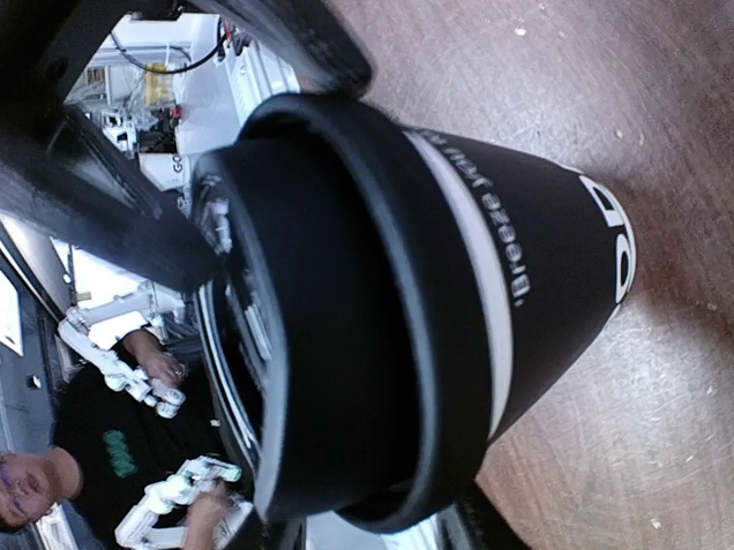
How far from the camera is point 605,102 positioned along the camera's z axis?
107 millimetres

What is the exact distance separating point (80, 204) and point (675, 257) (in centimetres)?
15.0

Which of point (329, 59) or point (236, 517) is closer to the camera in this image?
point (329, 59)

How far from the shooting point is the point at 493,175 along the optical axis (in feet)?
0.202

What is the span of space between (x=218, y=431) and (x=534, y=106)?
999mm

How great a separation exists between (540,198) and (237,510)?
0.991 metres

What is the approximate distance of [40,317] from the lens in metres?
3.142

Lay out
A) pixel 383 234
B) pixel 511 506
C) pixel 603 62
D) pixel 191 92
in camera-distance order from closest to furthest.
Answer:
pixel 383 234
pixel 603 62
pixel 511 506
pixel 191 92

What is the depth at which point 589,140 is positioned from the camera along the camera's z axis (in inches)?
4.58

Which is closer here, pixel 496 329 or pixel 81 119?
pixel 496 329

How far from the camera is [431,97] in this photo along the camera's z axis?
6.87 inches

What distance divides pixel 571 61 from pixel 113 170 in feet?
0.478

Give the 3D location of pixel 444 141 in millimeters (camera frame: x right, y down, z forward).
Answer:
(13, -23, 63)

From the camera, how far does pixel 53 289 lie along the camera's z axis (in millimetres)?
3001

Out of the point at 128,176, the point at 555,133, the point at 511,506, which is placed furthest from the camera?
the point at 511,506

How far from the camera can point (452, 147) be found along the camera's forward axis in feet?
0.203

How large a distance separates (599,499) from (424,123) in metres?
0.194

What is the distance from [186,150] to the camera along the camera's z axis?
723 millimetres

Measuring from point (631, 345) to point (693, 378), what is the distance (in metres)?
0.027

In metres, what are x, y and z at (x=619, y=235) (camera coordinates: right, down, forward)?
(0.071, -0.011, 0.094)

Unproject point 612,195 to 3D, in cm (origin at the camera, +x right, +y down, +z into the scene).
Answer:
(8.1, -2.6, 11.0)

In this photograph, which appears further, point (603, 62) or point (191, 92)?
point (191, 92)

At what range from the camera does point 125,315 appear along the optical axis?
87.8 cm
